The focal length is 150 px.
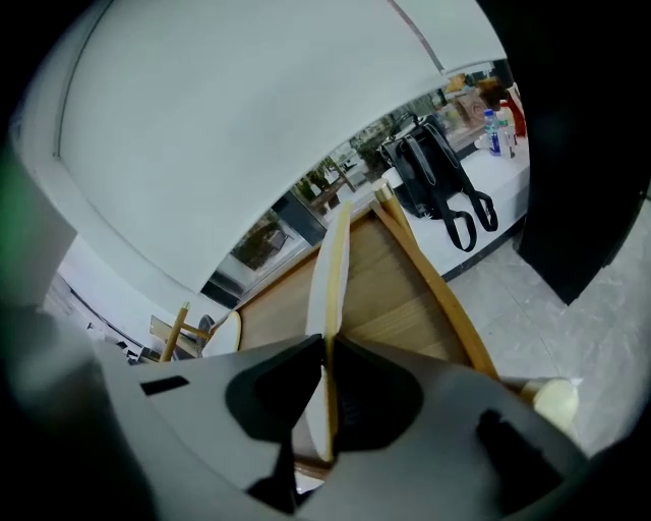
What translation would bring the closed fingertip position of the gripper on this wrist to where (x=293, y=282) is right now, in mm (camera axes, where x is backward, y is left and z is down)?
(-183, 58, -13)

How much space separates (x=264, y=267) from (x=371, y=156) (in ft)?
3.84

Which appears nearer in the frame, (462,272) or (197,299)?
(462,272)

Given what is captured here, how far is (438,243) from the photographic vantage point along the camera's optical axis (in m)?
0.54

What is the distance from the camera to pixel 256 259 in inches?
57.98

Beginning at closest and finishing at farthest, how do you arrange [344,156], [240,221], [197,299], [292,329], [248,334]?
[292,329]
[248,334]
[240,221]
[344,156]
[197,299]

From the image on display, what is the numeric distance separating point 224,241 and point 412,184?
2.775 feet

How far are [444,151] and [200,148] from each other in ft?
2.81

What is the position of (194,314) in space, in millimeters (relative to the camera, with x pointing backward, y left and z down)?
(-836, 915, 370)

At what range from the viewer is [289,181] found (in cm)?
52.8

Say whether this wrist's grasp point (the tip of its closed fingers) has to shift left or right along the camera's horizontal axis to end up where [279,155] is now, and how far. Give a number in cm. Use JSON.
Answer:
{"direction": "left", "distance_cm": 16.2}

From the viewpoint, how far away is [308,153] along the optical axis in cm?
47.0

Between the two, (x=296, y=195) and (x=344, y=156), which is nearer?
(x=296, y=195)

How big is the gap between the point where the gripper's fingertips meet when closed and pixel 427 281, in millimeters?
103

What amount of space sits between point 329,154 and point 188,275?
1.05m

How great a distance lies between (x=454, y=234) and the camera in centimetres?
46.0

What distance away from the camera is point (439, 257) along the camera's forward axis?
57.9 centimetres

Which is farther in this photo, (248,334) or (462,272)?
(462,272)

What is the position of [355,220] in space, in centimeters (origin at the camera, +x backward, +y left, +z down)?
(-23.2, -4.3, -6.4)

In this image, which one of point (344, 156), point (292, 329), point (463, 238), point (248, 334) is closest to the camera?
point (292, 329)

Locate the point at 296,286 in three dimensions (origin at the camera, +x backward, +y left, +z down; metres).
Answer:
(-0.275, 0.057, 0.046)

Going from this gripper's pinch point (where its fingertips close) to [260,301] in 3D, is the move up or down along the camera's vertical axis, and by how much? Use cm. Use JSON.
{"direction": "down", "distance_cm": 4.0}

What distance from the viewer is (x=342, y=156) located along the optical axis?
803mm

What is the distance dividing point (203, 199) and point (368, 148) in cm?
86.1

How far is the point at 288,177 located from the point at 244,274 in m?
1.16

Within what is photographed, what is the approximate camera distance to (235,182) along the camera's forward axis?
50.5 centimetres

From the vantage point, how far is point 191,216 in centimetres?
55.9
